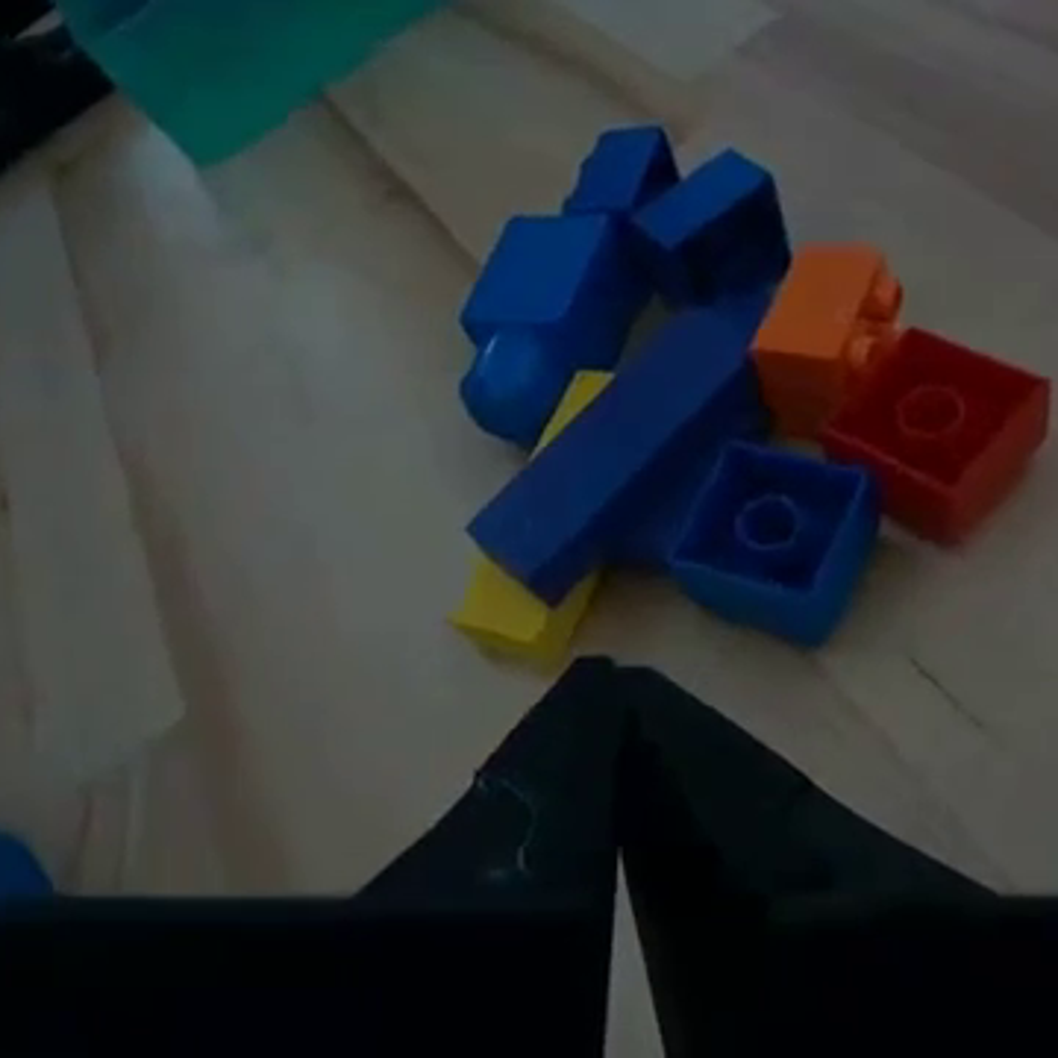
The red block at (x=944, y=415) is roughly 4cm across.
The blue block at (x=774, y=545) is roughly 4cm across.
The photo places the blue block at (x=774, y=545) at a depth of 19cm.
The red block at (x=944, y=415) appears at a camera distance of 19cm.
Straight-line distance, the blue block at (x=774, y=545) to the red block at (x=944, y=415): 5cm.
